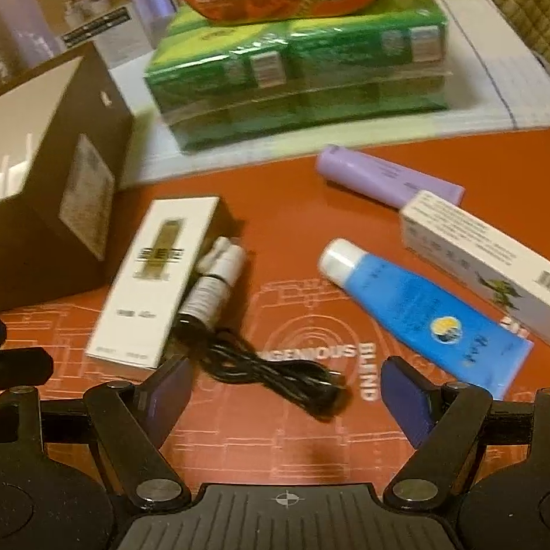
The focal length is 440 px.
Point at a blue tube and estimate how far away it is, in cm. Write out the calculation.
Location: (415, 310)
Edge pixels: (402, 342), (437, 285)
Apparent size = √((437 - 402)² + (342 - 285)²) = 67 px
True size ≈ 4.1 cm
Depth = focal length × true size / apparent size = 440 × 4.1 / 67 = 26.9 cm
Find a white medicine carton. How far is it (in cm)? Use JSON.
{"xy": [490, 262], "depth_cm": 23.3}
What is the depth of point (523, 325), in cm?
23.9
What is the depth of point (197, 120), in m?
0.386
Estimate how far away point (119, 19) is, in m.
0.546
